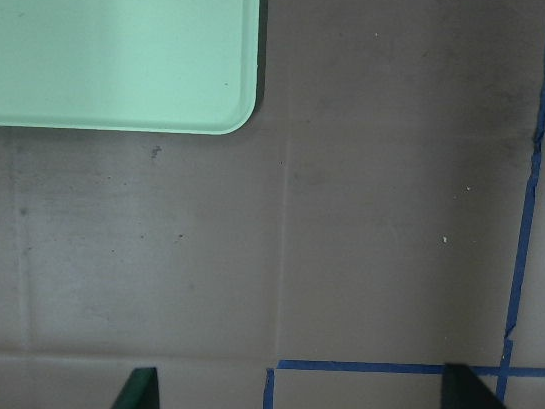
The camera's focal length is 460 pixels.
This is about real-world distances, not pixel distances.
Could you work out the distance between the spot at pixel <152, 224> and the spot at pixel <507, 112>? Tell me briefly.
Around 13.7 in.

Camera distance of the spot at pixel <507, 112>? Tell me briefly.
I'd estimate 16.8 in.

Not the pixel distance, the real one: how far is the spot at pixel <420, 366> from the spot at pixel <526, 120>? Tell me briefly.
Looks like 10.3 in.

